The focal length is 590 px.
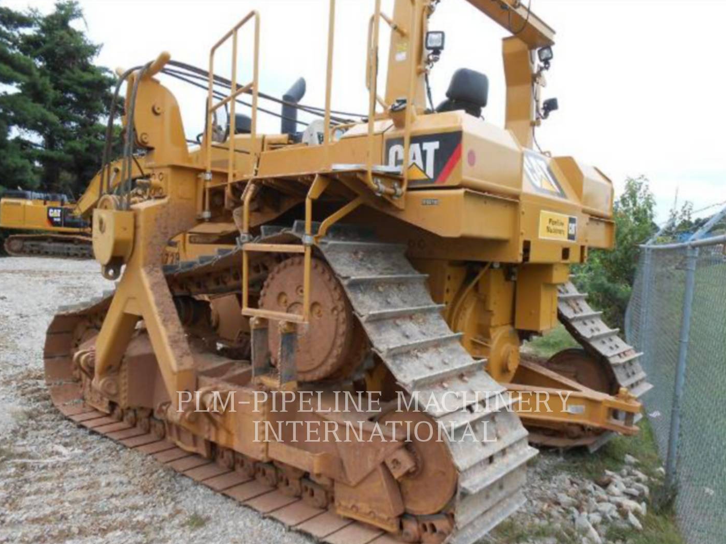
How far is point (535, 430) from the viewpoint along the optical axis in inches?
200

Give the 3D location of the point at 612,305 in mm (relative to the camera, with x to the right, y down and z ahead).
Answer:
(4015, 539, 9557)

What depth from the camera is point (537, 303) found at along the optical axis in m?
4.46

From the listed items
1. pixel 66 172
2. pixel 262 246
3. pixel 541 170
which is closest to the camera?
pixel 262 246

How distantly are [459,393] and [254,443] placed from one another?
143 centimetres

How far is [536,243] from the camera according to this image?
380 centimetres

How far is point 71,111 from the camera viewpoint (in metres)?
26.3

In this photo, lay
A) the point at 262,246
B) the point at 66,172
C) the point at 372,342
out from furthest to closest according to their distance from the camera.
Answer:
the point at 66,172 > the point at 262,246 > the point at 372,342

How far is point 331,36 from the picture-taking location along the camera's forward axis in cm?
338

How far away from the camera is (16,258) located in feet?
62.5

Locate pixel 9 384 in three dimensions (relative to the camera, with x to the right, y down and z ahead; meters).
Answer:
(-3.80, 1.21, 6.34)

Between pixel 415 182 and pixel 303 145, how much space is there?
1.07m

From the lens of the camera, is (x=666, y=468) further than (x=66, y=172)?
No

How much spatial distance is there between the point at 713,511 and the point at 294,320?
269cm

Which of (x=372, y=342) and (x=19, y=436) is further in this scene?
(x=19, y=436)

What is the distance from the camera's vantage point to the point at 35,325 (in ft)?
30.1

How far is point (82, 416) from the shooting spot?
540 cm

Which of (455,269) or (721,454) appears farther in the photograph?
(455,269)

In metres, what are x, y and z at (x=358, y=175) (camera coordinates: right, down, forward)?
(-0.03, -0.52, 3.22)

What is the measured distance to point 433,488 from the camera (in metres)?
3.18

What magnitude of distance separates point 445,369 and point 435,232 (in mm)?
758

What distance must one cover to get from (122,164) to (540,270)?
346cm

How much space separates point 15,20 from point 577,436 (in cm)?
2585
